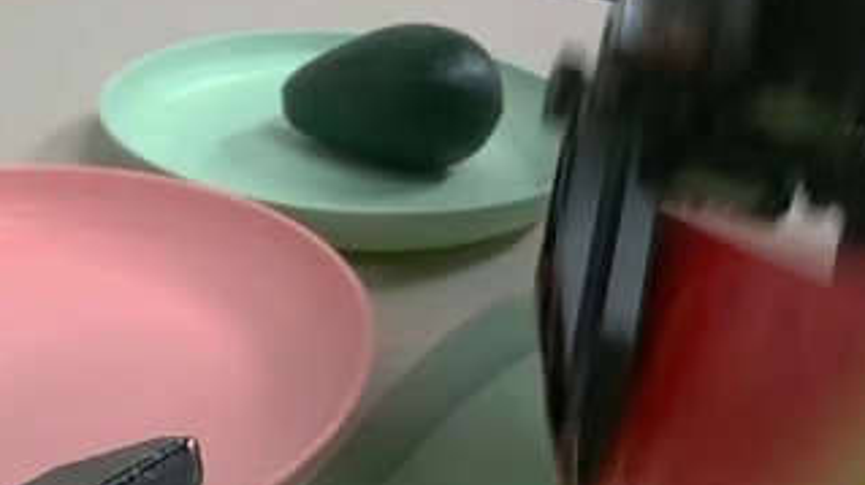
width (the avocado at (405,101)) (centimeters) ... 5.4
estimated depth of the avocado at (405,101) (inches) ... 16.1
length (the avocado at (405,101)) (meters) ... 0.088
